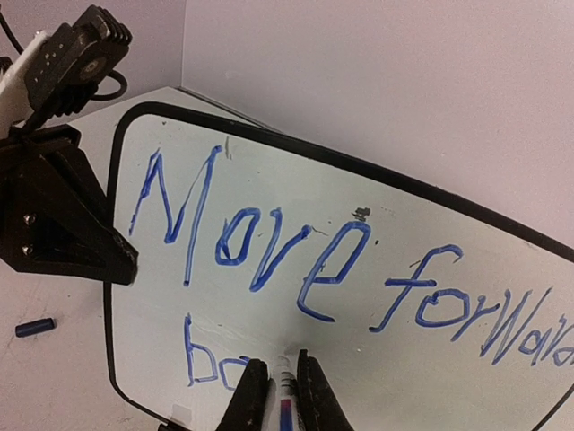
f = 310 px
**Question:** Is distance camera to point column 336, row 161 smaller than 200 mm? (Y/N)
**Answer:** Y

**Question:** Where along the depth axis is point column 333, row 285, counting from the camera? In mm, please. Tell me briefly.
**Answer:** Depth: 133 mm.

**Question:** Which of point column 360, row 224 and point column 102, row 218 is at the front, depth-wise? Tell me briefly.
**Answer:** It looks like point column 360, row 224 is nearer.

**Question:** please estimate depth for point column 291, row 162
In mm, please. Tell me briefly.
**Answer:** Roughly 122 mm.

**Question:** Please report the distance between the lens and point column 150, row 108. In mm, please. Tell me briefly.
**Answer:** Maybe 126 mm.

**Question:** What's the 3D distance point column 291, row 162 to point column 336, row 161? In mm, please. Tell me briefly.
**Answer:** Somewhere around 18 mm.

**Question:** How far apart, point to point, are point column 360, row 224 and point column 102, row 218? In mm, please. Tell me briefly.
**Answer:** Estimated: 129 mm.

